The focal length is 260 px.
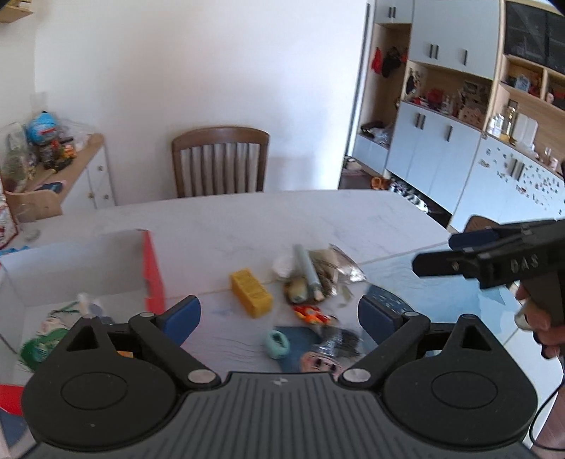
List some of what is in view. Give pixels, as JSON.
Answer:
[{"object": "red-and-white box", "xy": [154, 278]}]

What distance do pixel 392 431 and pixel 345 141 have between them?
1.570 meters

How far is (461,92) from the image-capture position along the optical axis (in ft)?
5.967

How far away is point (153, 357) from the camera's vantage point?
6.9 cm

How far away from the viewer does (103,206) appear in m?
0.933

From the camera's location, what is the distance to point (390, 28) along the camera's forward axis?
2197 millimetres

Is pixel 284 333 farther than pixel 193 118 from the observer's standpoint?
No

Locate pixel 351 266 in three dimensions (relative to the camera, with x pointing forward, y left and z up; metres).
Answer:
(0.426, -0.120, -0.051)

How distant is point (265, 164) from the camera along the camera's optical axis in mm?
1234

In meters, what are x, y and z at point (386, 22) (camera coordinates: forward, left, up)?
(2.034, -1.184, 2.351)

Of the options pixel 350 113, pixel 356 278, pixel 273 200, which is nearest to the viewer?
pixel 356 278

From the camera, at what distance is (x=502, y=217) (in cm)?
150.5

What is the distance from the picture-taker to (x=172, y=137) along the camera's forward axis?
109.3 cm

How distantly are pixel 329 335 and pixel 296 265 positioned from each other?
0.450 feet

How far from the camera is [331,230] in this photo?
1.845 ft

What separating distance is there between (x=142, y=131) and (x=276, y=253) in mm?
955

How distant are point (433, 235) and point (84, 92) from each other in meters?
1.398

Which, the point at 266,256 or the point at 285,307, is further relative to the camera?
the point at 266,256
